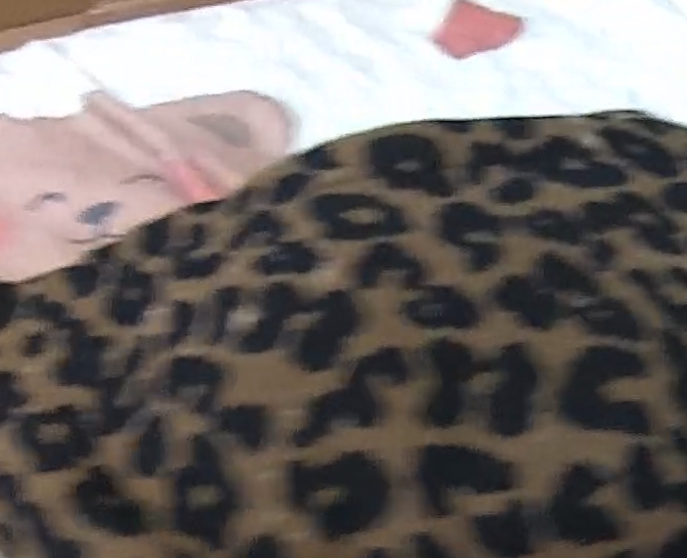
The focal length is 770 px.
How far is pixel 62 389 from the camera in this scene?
0.692 ft

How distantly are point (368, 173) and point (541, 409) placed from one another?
0.091 meters

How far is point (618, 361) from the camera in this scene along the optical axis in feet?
0.584

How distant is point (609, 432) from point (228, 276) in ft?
0.368

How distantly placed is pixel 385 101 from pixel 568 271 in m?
0.182

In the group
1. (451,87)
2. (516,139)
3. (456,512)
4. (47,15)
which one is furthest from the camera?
(47,15)

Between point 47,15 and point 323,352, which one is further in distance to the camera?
point 47,15

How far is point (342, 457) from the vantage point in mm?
170

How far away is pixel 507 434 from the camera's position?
16.8 cm

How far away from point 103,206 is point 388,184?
0.132 metres

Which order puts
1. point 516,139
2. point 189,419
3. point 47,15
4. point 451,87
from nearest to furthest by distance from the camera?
point 189,419 < point 516,139 < point 451,87 < point 47,15

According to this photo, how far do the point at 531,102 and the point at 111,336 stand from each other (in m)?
0.229

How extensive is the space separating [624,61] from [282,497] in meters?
0.330

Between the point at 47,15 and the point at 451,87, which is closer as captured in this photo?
the point at 451,87

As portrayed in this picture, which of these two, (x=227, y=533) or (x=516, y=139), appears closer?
(x=227, y=533)

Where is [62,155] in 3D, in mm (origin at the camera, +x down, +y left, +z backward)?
(-62, 128, -327)

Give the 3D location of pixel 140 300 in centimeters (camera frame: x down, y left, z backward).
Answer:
(0.4, 6.2, -22.6)

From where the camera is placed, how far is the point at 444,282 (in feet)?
0.650

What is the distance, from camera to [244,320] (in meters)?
0.199

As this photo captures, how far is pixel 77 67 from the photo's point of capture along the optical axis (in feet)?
1.294

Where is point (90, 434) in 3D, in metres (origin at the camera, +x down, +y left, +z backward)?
(0.038, 0.069, -0.194)

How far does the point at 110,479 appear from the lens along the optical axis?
178 millimetres

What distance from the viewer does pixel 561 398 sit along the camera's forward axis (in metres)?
0.173
